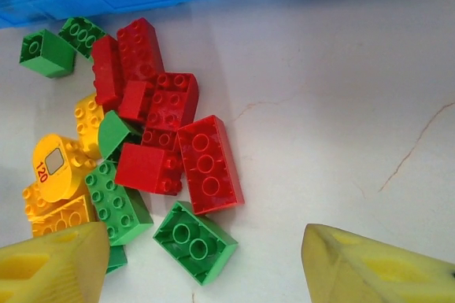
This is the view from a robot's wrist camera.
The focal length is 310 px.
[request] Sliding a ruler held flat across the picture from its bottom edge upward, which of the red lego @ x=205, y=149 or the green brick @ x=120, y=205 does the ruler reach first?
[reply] The green brick
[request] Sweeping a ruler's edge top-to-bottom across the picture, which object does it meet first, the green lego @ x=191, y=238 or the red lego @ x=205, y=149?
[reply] The red lego
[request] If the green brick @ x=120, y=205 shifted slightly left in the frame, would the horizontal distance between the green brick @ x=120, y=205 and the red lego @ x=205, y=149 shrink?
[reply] No
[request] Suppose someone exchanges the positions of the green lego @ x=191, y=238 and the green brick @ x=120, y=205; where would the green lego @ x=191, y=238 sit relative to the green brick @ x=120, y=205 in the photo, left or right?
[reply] Left
